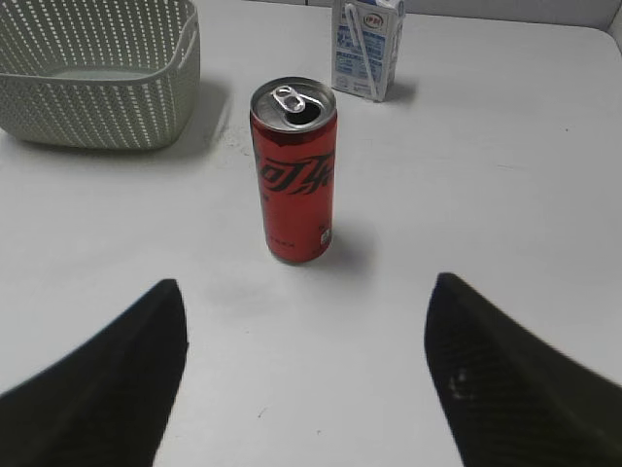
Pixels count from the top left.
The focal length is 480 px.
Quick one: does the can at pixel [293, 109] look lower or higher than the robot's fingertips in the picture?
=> higher
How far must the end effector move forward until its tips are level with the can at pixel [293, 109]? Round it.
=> 0.19 m
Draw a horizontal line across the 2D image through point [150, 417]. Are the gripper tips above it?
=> yes
